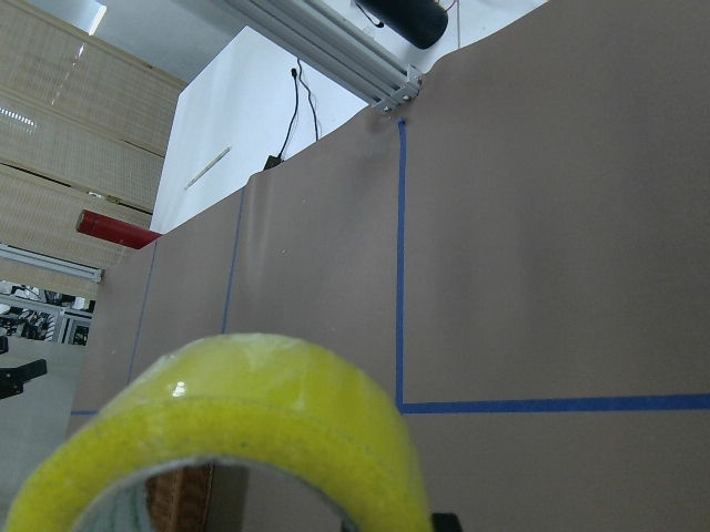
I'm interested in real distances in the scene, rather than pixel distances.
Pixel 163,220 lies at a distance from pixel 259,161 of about 53.1 centimeters.
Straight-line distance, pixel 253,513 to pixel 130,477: 62.2 centimeters.
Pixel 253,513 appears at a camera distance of 65.0 centimeters.
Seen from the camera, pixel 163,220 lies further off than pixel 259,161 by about 37.8 centimeters.
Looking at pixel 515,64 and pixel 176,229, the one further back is pixel 176,229.
